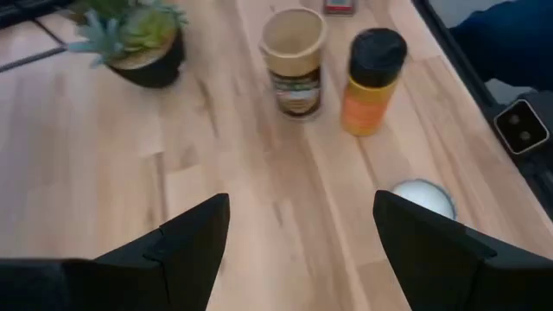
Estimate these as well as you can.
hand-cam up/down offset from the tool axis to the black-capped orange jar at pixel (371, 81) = Up by 3.7 centimetres
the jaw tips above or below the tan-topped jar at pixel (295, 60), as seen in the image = Below
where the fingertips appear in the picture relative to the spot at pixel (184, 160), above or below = Below
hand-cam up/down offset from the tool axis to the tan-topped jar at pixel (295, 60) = Up by 5.2 centimetres
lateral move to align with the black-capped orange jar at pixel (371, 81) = Right by 6.5 centimetres
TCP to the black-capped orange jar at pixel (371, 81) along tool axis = 13.7 centimetres
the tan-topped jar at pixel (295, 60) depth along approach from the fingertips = 15.0 centimetres
